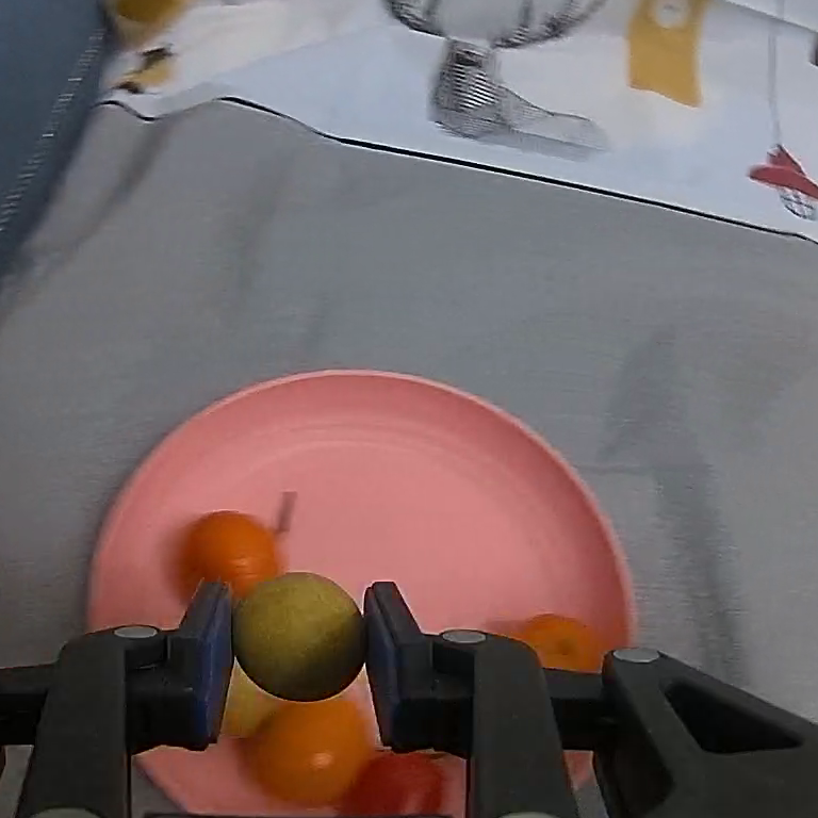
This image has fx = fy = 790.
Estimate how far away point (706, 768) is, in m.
0.065
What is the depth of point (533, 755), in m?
0.073
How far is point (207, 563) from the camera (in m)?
0.271
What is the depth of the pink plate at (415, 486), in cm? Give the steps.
Physical size ≈ 18.9 cm
Edges: (120, 495), (601, 513)
Apparent size = √((601 - 120)² + (513 - 495)²) = 481 px
Distance = focal length × physical size / apparent size = 790 × 18.9 / 481 = 31.0 cm
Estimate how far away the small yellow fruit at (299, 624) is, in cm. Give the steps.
Physical size ≈ 2.2 cm
Edges: (299, 572), (299, 700)
Apparent size = 700 - 572 = 128 px
Distance = focal length × physical size / apparent size = 790 × 2.2 / 128 = 13.6 cm
